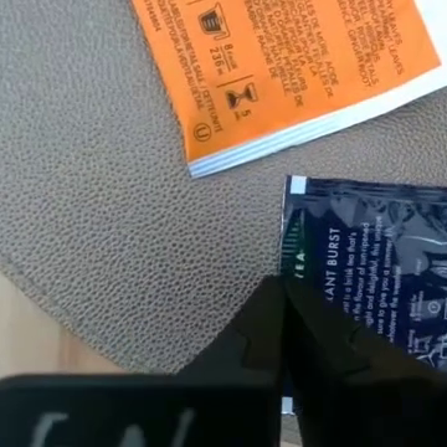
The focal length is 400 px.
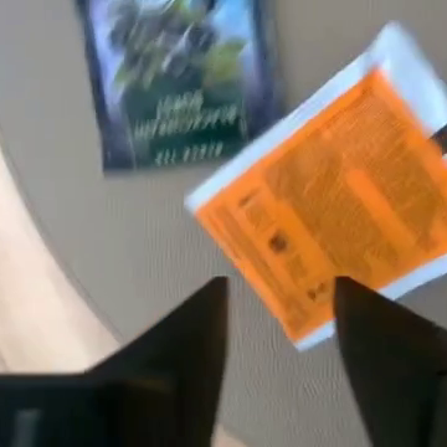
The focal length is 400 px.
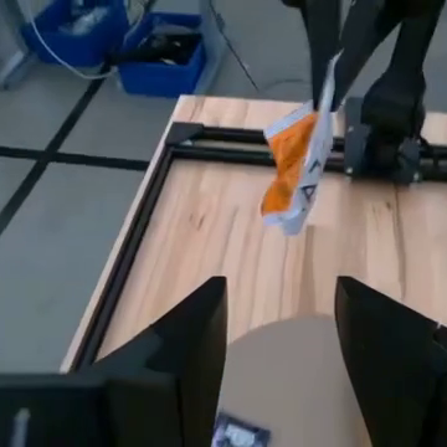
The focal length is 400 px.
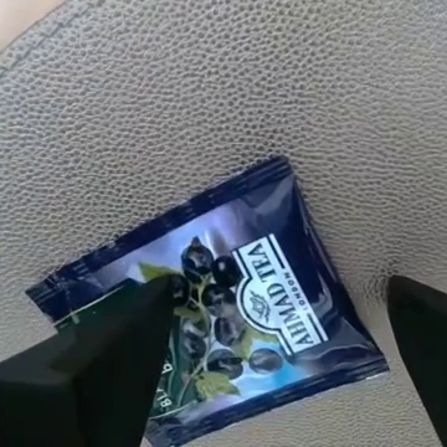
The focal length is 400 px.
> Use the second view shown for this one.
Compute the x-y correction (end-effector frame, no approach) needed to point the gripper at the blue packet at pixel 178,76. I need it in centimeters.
Left: 3.3 centimetres / up: 5.7 centimetres
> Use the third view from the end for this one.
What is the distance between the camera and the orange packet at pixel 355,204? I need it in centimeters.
Approximately 11.8 centimetres
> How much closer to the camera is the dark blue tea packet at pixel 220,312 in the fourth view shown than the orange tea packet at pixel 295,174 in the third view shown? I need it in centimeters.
6.6 centimetres
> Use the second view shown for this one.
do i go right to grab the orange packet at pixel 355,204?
Yes
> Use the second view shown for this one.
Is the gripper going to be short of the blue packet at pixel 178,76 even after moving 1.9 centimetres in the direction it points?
Yes
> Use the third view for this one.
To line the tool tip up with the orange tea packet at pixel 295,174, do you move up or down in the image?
Up
